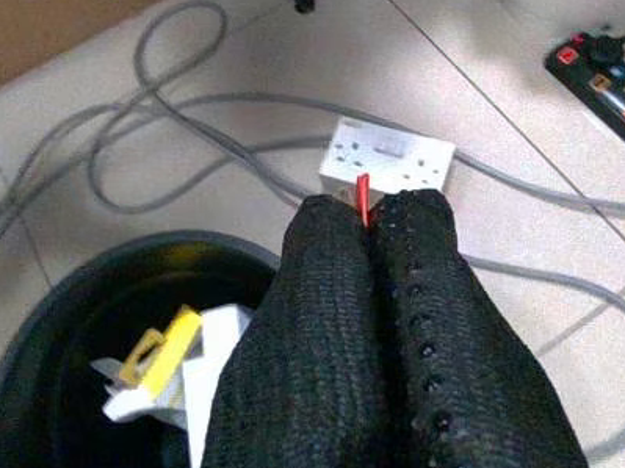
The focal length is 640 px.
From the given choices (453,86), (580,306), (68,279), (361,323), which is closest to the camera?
(361,323)

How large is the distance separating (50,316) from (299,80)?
0.459m

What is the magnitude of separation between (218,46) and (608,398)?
2.023ft

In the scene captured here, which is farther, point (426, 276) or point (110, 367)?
point (110, 367)

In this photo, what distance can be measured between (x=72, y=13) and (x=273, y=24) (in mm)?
267

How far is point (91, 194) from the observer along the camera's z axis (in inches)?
30.73

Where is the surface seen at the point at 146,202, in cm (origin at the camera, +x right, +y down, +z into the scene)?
(-20.0, -3.8, 76.4)

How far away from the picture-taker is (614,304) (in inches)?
24.88

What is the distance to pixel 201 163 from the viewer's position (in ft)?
2.532

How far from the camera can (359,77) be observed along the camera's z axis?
78.3cm

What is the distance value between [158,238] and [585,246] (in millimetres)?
442

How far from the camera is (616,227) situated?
66.0 centimetres

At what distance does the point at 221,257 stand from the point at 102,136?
429mm

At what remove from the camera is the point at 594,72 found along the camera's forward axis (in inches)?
27.70

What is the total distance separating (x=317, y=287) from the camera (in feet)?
0.217

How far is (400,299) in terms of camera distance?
0.223 ft

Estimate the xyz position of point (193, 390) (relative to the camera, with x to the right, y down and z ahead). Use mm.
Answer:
(-80, 104, 439)

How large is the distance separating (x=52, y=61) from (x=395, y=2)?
0.482m

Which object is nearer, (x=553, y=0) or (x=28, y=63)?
(x=553, y=0)

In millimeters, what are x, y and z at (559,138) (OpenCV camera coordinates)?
(281, -108, 707)

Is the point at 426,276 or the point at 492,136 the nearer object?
the point at 426,276

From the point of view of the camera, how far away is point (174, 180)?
769mm

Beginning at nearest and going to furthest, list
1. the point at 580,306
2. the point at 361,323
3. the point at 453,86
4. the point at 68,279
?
the point at 361,323
the point at 68,279
the point at 580,306
the point at 453,86
